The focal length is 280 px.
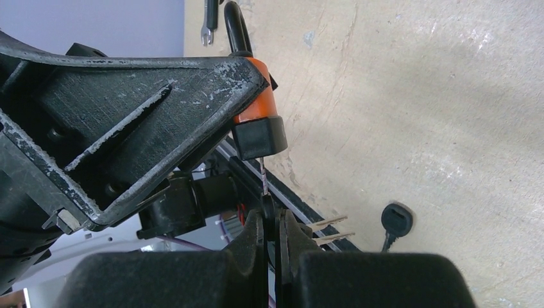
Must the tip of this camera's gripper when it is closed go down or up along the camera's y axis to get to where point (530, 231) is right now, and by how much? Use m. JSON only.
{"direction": "down", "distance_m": 0.021}

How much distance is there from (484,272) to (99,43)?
61.7 cm

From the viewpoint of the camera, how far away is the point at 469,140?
19.3 cm

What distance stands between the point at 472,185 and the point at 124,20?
0.571m

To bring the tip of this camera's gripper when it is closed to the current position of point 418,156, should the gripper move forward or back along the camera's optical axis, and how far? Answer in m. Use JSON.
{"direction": "forward", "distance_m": 0.075}

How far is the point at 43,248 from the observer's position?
0.153m

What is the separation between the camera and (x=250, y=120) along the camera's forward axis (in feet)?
0.385

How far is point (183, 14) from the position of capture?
0.530m

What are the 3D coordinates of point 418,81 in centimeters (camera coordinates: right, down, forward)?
(10.9, -5.9, 21.3)

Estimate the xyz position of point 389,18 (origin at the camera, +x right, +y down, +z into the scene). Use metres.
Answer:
(0.090, -0.111, 0.222)

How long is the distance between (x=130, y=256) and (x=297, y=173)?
12.40 inches

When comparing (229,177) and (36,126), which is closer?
(36,126)

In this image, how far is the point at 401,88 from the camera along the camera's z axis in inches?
8.84

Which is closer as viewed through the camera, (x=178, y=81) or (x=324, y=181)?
(x=178, y=81)

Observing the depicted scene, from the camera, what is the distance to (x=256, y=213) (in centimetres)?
12.5

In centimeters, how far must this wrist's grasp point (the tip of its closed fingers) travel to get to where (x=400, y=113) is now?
14.6

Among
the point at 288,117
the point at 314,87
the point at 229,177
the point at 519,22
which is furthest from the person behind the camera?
the point at 229,177

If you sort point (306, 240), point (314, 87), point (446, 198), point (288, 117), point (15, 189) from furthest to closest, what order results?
point (288, 117), point (314, 87), point (446, 198), point (15, 189), point (306, 240)

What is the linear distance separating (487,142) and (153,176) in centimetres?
20.6

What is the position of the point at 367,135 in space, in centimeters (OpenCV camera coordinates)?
(8.4, -2.0, 25.7)

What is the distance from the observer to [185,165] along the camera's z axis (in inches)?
6.60

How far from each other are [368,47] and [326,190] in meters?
0.152

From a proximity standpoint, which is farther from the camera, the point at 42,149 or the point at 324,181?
the point at 324,181

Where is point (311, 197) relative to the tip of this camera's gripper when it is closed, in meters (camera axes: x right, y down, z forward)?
(0.043, 0.022, 0.186)

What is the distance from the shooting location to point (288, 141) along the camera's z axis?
0.348 meters

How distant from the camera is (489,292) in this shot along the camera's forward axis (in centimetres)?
20.1
